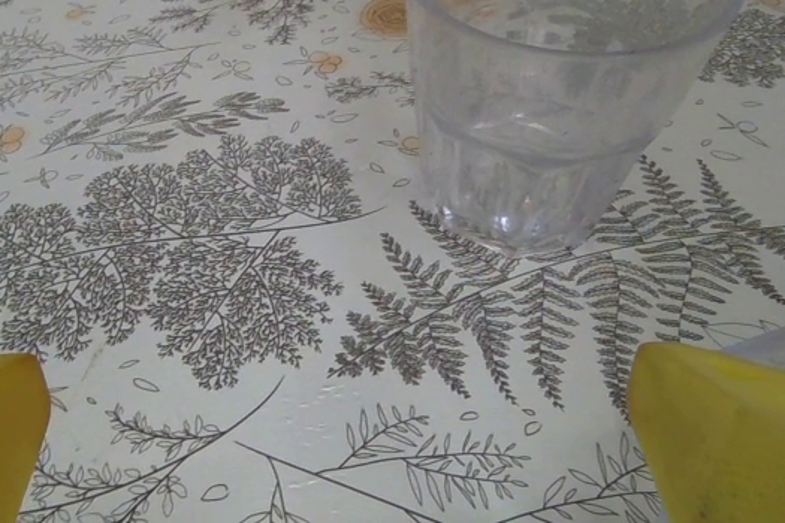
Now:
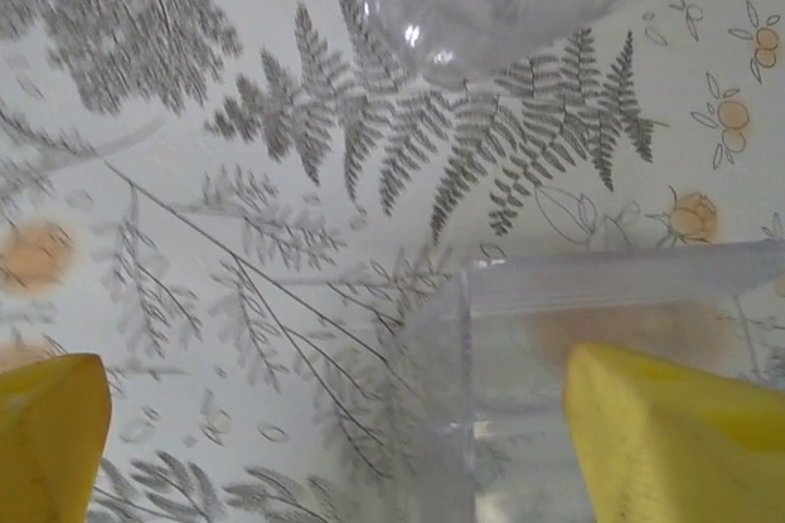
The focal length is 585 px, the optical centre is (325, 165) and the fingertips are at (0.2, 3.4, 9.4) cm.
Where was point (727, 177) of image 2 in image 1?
out of view
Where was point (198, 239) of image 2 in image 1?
[358, 502]
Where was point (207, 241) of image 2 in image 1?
[368, 500]
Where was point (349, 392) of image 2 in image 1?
out of view
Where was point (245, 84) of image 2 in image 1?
[356, 317]
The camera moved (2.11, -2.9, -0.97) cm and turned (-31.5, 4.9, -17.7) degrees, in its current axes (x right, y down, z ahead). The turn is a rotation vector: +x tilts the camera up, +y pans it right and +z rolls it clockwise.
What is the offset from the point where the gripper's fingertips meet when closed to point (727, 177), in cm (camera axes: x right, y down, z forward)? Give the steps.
Same point in image 1: out of view, so can't triangulate
Depth ≈ 21.2 cm
Right of the camera ≈ 14.8 cm
Down from the camera ≈ 0.4 cm
Offset = (right, down, depth) − fingertips = (14.8, 0.4, 21.2) − (0.2, 3.4, 9.4) = (14.6, -3.0, 11.8) cm
If I closed now, would that point be between the fingertips? no
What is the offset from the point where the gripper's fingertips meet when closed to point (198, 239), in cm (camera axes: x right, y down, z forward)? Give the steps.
Same point in image 1: (358, 502)
Lens distortion: small
With the camera's turn undone = (358, 502) rotated by (31.5, -4.9, 17.7) degrees = (262, 142)
Parallax in y = 142 − 239 = -97 px
Pixels from centre = 142 − 165 = -23 px
Depth = (focal length × move down − pixels from centre × move ahead) / parallax = (585 × (-2.9) − (-23) × (-0.97)) / (-97) = (-1696.5 − 22.31) / (-97) = -1718.81 / (-97) = 17.7 cm
Right of the camera = (x − centre x) × depth / focal length = (198 − 325) × 17.7 / 585 = -3.8 cm
Down from the camera = (y − centre y) × depth / focal length = (239 − 165) × 17.7 / 585 = 2.2 cm
Offset = (right, down, depth) − fingertips = (-3.8, 2.2, 17.7) − (0.2, 3.4, 9.4) = (-4.0, -1.2, 8.3) cm
If I closed now, would that point be between the fingertips? no
